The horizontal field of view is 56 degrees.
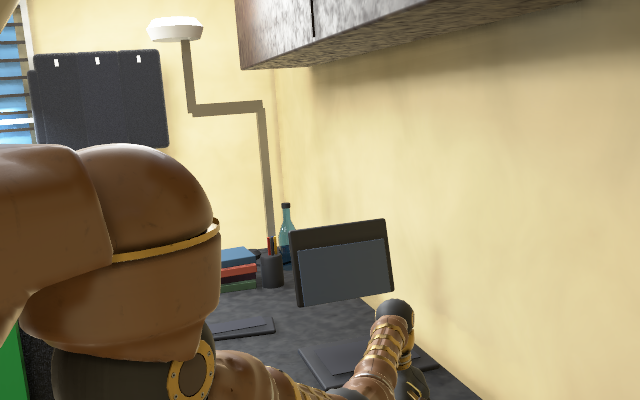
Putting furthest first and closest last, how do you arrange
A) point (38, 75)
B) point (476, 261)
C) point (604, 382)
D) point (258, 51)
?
1. point (38, 75)
2. point (258, 51)
3. point (476, 261)
4. point (604, 382)

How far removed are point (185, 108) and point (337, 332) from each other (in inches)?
92.60

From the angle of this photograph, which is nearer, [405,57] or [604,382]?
[604,382]

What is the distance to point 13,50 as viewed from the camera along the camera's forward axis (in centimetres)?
358.4

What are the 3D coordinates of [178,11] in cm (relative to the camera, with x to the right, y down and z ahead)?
(-91.2, -121.5, 386.8)

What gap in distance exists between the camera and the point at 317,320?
87.67 inches

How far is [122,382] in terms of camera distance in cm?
42.7

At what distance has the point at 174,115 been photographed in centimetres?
395.4

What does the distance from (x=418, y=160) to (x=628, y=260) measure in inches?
38.23

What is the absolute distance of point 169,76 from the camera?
153.91 inches

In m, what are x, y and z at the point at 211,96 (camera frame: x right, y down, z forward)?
(-0.725, -0.691, 4.006)

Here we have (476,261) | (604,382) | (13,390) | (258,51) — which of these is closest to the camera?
(604,382)

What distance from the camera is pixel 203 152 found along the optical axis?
13.266 ft

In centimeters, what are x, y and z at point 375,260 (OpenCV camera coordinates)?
(18.4, 20.0, 198.7)

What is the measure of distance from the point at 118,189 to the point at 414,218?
188.2 cm

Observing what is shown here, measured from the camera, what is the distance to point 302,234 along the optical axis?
1.932 metres

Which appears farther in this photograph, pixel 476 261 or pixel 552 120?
pixel 476 261

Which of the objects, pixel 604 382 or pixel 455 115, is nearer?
pixel 604 382

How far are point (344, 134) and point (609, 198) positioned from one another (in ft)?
5.543

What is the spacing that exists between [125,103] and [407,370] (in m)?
2.984

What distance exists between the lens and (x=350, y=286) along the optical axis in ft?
6.421

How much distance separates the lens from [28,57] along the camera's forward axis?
359.9 centimetres

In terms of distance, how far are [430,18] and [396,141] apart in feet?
2.976
